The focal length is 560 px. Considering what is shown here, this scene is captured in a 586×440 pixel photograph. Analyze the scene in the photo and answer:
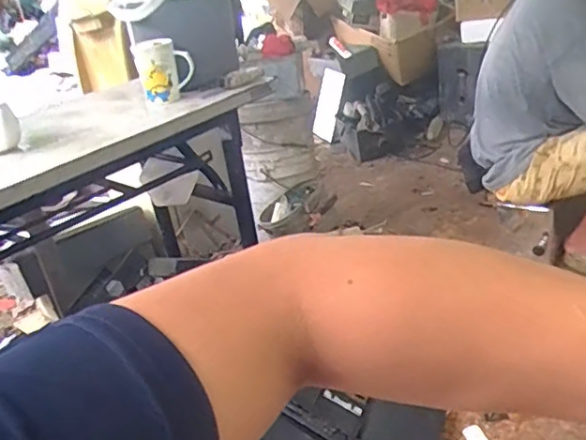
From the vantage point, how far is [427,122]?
2653 millimetres

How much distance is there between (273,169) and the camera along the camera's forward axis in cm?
172.6

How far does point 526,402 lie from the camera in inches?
9.61

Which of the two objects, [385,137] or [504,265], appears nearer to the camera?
[504,265]

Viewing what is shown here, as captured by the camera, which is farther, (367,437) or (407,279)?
(367,437)

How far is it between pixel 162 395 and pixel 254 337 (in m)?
0.046

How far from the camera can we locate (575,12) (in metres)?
1.282

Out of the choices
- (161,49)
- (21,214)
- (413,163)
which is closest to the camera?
(21,214)

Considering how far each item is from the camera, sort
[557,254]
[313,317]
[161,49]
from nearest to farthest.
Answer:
1. [313,317]
2. [161,49]
3. [557,254]

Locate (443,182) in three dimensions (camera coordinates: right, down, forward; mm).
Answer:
(608, -152, 2267)

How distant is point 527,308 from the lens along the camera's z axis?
0.771 ft

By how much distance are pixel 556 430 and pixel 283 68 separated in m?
1.183

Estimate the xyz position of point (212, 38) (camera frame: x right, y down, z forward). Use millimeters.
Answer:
(-171, -384, 1189)

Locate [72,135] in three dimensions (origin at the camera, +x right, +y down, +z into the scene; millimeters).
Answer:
(-379, -145, 964)

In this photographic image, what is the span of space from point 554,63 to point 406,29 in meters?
1.458

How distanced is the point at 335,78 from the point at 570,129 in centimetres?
149.1

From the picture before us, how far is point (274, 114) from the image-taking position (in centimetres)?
172.7

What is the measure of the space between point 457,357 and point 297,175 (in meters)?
1.513

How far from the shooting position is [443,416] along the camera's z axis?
1.219 meters

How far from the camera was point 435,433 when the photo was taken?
3.949 feet

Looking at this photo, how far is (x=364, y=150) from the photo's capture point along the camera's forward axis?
2.538m

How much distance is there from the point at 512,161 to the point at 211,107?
86.3 cm
